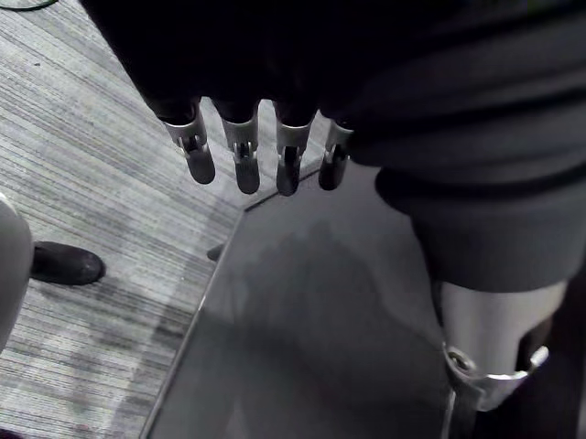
Work out how far pixel column 105, row 273 is from pixel column 13, row 62. I need it in inches. Just the number.
Answer:
16.3
From where this photo was taken, how far away is pixel column 21, row 150, in inches? Just the number.
Answer:
18.8
Tell me the distance from the camera to pixel column 105, row 273. I need it in inches. Just the number.
Answer:
20.2
How far into the scene is pixel column 135, row 393, counting from the camera, in inches? Just the number.
Answer:
20.4
depth of pixel column 23, row 148
I need it in inches. Just the number.
Answer:
18.8
Let me know the depth of pixel column 116, row 288. I need it in inches. Just the number.
Answer:
20.4
